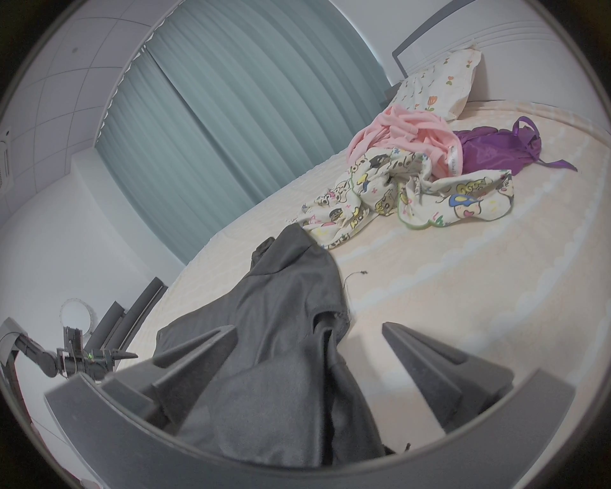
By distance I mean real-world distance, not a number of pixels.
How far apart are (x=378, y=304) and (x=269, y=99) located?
1.60 m

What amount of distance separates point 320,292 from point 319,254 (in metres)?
0.07

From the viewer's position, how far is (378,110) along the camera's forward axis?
110.5 centimetres

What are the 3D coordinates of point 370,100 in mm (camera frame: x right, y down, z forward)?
(553, -1221, 1055)

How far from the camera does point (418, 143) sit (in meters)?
0.18

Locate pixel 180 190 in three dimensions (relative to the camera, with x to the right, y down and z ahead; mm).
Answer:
(-1437, -621, 1564)

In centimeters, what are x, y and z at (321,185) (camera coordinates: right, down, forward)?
(5.7, -21.6, 57.8)

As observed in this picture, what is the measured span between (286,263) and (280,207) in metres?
0.45

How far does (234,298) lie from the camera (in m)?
0.28

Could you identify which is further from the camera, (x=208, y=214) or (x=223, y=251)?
(x=208, y=214)

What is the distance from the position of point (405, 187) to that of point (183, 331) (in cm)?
53.0

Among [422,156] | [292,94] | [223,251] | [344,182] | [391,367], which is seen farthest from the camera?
[292,94]

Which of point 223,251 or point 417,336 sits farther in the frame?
point 223,251

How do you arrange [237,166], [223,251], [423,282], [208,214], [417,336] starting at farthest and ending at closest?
[208,214]
[237,166]
[223,251]
[423,282]
[417,336]

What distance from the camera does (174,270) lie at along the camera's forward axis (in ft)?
6.76

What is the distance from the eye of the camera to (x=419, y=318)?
110mm

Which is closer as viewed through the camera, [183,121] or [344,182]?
[344,182]

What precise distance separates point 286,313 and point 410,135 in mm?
307

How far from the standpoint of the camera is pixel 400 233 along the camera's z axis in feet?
0.63

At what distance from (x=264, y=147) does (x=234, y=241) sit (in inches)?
40.96

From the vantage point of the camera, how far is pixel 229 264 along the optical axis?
0.49m

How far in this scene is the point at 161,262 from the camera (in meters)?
1.90

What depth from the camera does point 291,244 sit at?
260 millimetres
